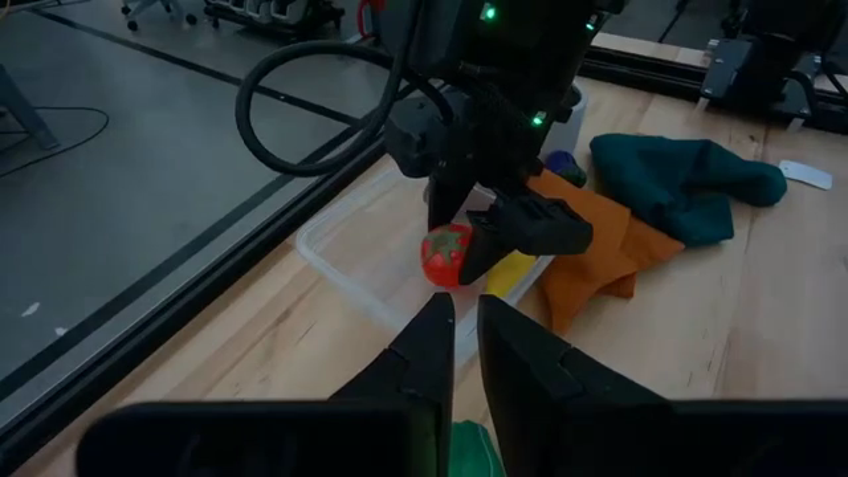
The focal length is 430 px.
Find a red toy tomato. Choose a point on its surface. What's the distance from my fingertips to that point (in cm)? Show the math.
Where the fingertips would meet: pixel (466, 318), depth ~ 11.0 cm
Red toy tomato: pixel (445, 240), depth ~ 34.7 cm
Forward = object depth - fingertip depth = 34.7 - 11.0 = 23.7 cm
Right of the fingertips ~ 0.5 cm
Down from the fingertips ~ -2.1 cm
Total distance = sqrt(forward**2 + right**2 + down**2) = sqrt(23.7**2 + 0.5**2 + (-2.1)**2) = 23.8 cm
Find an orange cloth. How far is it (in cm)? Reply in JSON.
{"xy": [631, 245], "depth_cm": 36.7}
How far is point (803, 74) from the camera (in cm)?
55.4
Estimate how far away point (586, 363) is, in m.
0.07
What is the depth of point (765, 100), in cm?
55.3
